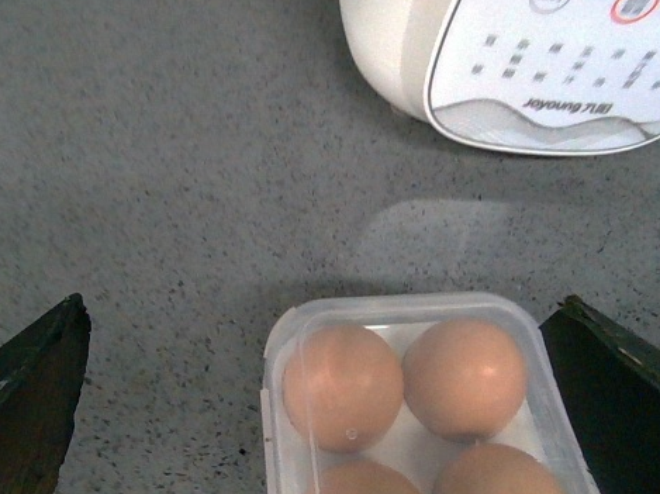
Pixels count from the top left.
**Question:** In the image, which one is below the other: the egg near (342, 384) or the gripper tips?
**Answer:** the egg near (342, 384)

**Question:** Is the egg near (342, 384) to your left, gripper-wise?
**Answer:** no

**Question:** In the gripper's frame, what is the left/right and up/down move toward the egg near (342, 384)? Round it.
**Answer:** 2 centimeters right, then 7 centimeters down

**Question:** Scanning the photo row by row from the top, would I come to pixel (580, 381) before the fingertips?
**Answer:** no

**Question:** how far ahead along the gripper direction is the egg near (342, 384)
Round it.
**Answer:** approx. 5 centimeters

